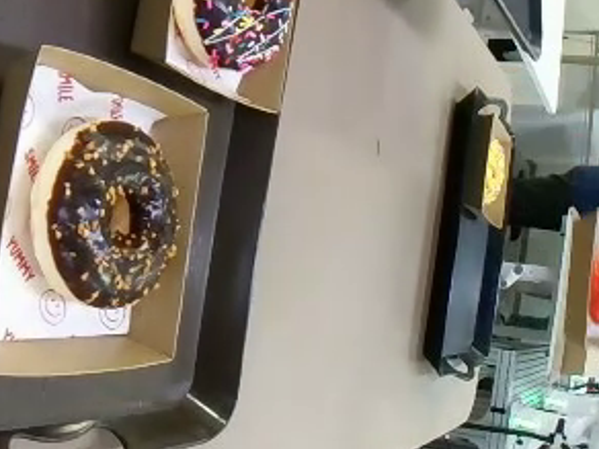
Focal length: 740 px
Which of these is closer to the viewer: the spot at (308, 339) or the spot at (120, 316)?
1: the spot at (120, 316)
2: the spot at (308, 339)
1
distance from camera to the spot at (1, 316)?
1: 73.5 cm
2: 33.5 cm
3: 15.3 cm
2
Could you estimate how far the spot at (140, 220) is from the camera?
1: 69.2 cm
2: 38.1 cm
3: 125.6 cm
2
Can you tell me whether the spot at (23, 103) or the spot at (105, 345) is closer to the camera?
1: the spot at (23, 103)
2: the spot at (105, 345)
1
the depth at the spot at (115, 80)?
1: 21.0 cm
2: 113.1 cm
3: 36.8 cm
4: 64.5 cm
3
